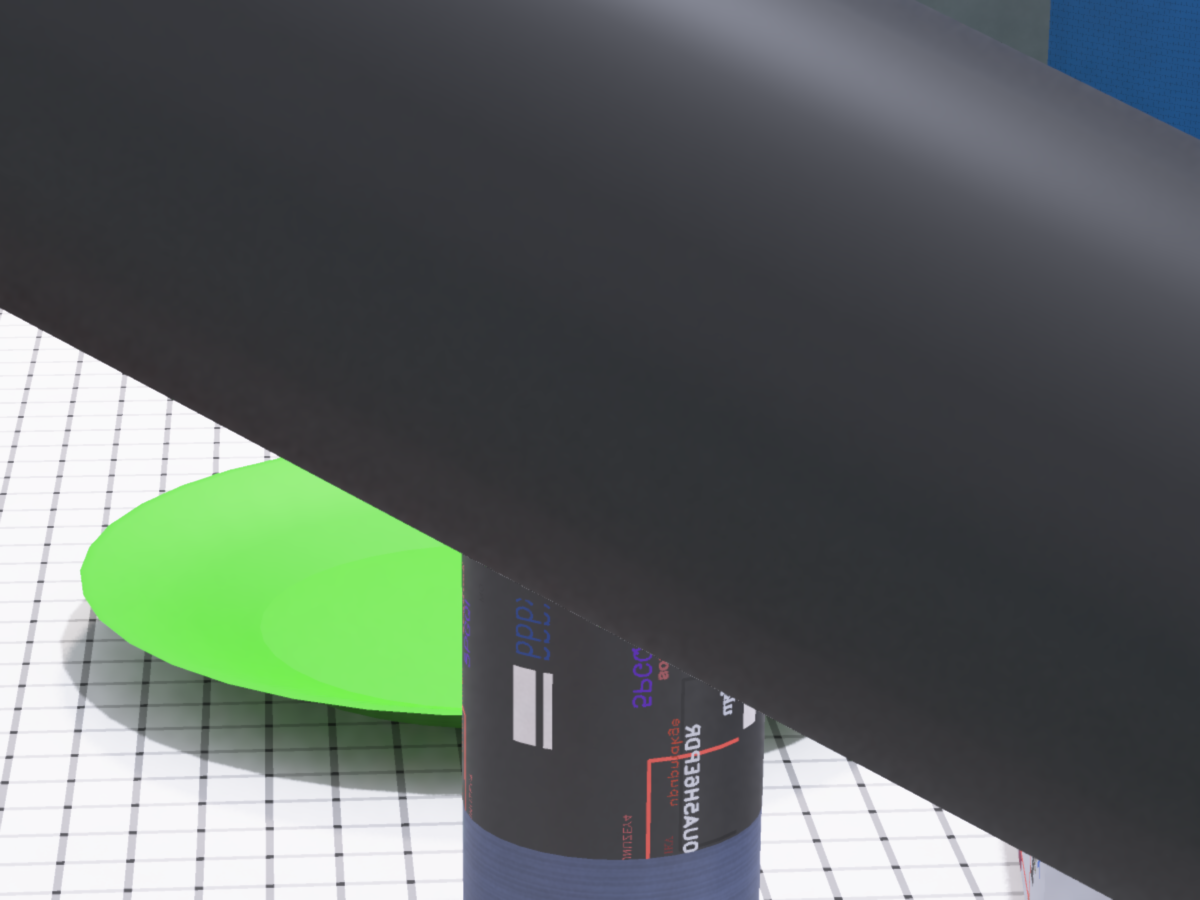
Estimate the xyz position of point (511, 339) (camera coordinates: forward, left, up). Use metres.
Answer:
(0.320, 0.008, 0.010)

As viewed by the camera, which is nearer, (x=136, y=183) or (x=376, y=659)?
(x=136, y=183)

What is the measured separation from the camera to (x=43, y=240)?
33.6 centimetres

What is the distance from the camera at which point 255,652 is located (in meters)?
0.85

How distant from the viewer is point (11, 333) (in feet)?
3.79

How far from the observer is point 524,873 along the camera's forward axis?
2.182 feet

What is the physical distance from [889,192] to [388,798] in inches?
19.11

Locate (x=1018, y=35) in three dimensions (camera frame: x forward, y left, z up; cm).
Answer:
(416.6, -50.8, 50.4)

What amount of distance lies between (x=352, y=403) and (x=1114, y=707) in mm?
78

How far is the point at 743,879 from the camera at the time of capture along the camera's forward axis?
676mm

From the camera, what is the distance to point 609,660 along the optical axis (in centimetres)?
64.6

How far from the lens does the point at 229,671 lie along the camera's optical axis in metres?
0.81

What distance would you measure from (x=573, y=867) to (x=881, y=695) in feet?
1.13

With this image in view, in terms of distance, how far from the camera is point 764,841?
76.5 centimetres

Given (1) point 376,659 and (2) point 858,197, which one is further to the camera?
(1) point 376,659

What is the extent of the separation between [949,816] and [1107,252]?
18.70 inches

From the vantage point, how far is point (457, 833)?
2.516ft

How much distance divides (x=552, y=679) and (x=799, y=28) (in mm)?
334

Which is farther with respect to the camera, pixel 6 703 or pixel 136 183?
pixel 6 703

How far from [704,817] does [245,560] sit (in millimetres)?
278

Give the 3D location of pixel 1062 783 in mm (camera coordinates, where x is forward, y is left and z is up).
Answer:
(319, -43, -31)
